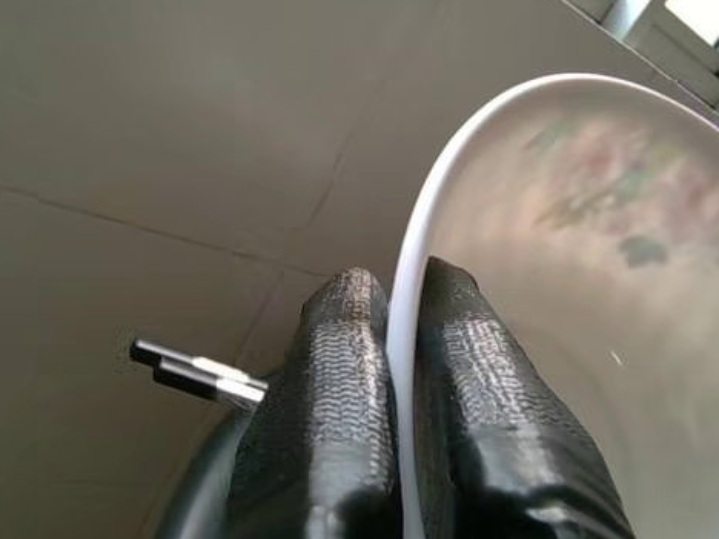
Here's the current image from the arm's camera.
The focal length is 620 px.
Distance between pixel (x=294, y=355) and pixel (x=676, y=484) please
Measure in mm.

approx. 136 mm

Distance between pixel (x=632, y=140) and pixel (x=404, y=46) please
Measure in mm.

approx. 266 mm

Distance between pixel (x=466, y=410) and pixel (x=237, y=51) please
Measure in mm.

approx. 326 mm

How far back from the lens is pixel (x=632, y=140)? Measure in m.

approx. 0.141 m

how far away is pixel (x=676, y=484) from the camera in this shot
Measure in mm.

approx. 164 mm

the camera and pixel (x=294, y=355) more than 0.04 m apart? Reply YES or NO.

YES

